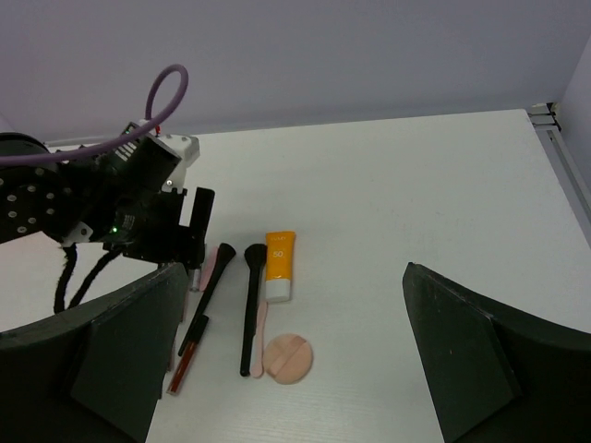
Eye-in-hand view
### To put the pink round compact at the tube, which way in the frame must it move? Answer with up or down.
up

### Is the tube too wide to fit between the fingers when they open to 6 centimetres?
no

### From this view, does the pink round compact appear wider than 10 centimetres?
no

